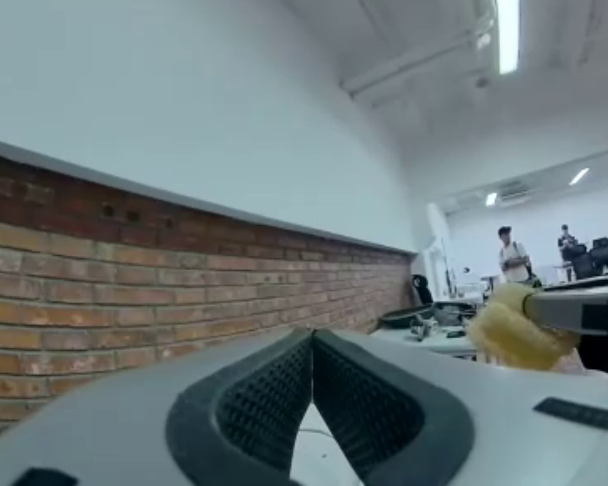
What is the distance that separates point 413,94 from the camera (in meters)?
2.48

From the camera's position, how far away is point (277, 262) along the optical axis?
116.8cm

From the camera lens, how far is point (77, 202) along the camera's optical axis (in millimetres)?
534

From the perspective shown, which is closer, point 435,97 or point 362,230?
point 362,230

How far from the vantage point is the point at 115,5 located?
46.2 cm

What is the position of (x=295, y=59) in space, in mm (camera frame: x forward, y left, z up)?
(1320, 56, 1145)

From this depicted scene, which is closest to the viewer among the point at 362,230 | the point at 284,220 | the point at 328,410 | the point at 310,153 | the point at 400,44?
the point at 328,410

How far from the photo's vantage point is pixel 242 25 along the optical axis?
37.08 inches

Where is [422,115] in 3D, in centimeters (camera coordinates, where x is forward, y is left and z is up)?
(292.4, -160.7, 168.6)

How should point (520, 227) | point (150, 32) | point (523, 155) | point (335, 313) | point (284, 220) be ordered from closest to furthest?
point (150, 32)
point (284, 220)
point (335, 313)
point (523, 155)
point (520, 227)

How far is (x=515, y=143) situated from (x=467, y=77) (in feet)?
4.54

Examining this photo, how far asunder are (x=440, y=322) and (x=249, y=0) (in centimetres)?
241.6

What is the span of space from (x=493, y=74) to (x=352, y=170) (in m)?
2.00

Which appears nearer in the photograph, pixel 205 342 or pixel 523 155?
pixel 205 342

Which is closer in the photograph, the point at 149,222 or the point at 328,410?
the point at 328,410

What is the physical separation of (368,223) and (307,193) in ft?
2.59

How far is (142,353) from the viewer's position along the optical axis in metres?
0.63

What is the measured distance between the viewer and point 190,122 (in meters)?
0.70

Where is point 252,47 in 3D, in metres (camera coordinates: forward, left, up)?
(0.989, 0.258, 0.941)

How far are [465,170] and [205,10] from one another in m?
3.51

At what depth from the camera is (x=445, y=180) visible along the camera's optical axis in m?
3.19

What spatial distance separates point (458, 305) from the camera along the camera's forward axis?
1.84 m

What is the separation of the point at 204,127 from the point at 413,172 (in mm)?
3361
